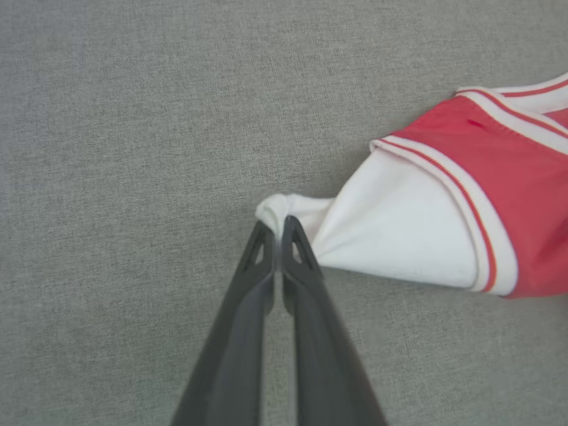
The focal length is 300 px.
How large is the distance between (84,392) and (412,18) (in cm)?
28.9

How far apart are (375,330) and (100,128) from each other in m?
0.181

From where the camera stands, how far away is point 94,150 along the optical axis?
15.0 centimetres

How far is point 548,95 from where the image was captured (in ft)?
0.622

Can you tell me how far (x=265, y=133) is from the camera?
16.4 cm

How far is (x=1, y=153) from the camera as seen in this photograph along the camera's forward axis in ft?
0.474

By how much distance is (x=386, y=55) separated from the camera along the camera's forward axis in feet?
0.608

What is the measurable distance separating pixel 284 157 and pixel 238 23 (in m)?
0.088

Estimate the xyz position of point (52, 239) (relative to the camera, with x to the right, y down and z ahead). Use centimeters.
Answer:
(-11.7, 1.3, 14.3)

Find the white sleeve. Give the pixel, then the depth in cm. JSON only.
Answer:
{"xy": [402, 239], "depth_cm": 13.8}

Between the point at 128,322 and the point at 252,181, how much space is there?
9.4 centimetres

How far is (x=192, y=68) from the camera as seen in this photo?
0.536ft

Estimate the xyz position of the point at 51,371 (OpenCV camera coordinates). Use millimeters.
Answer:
(-114, 78, 137)

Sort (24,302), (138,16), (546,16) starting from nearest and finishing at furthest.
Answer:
(24,302) < (138,16) < (546,16)

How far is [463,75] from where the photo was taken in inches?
7.58

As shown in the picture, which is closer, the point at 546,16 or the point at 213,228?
the point at 213,228

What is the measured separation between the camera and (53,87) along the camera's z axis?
0.151 m

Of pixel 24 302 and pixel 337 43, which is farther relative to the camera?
pixel 337 43
